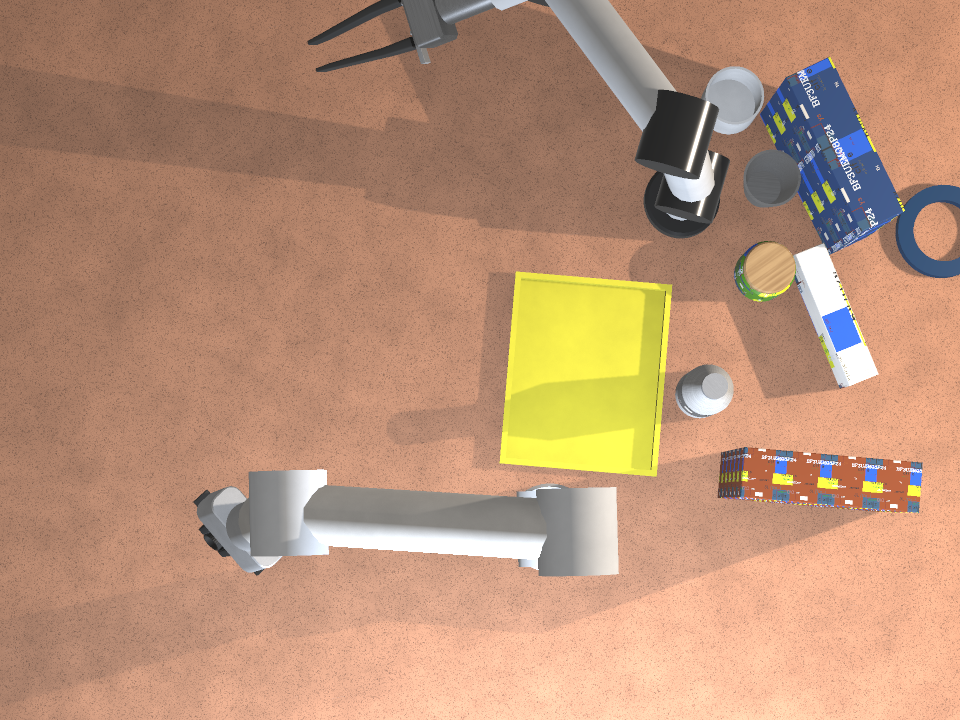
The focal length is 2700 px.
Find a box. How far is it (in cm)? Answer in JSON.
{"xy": [831, 156], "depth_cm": 307.4}
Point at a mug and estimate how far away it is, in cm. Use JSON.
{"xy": [734, 98], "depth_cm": 337.0}
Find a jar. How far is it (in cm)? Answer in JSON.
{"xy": [765, 271], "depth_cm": 325.4}
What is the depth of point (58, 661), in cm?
333.8
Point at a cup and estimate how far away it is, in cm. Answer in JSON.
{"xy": [771, 179], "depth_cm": 336.4}
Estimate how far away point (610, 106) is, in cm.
337.4
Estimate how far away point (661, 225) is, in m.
3.331
